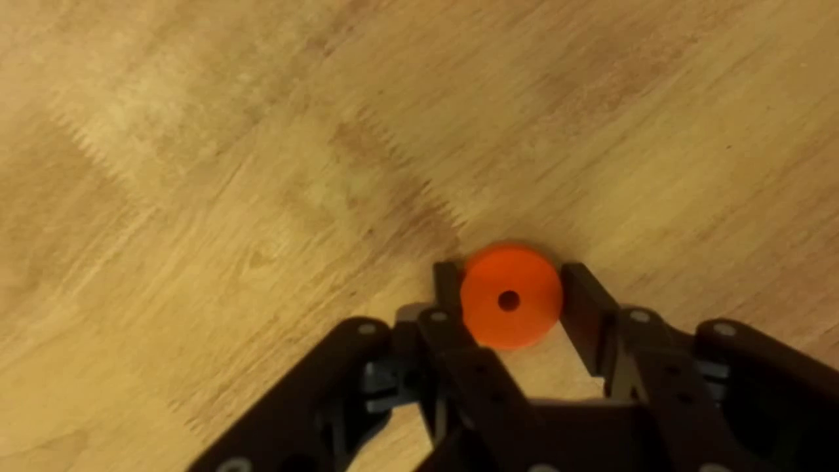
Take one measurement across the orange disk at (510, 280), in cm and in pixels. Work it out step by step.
Real size ≈ 3.7 cm
Edges: (506, 241), (517, 349)
Apparent size = sqrt((517 - 506)^2 + (349 - 241)^2) = 109 px
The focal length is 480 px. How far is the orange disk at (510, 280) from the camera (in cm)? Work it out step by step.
Depth = focal length * real size / apparent size = 480 * 3.7 / 109 = 16.3 cm
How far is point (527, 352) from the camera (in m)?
0.179
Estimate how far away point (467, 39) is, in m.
0.155
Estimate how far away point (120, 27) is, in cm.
15.8
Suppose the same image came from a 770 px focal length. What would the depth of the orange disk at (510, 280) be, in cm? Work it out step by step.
Depth = focal length * real size / apparent size = 770 * 3.7 / 109 = 26.1 cm
